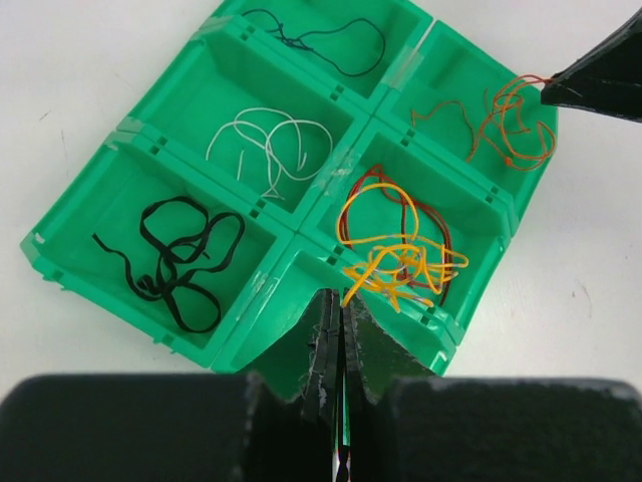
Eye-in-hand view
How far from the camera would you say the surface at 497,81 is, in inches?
15.9 inches.

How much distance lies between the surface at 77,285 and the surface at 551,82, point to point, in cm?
37.9 centimetres.

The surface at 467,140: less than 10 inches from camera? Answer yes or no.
No.

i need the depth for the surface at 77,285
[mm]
312 millimetres.

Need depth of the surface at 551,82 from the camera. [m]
0.324 metres.

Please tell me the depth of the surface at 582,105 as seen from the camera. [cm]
31.6 centimetres.

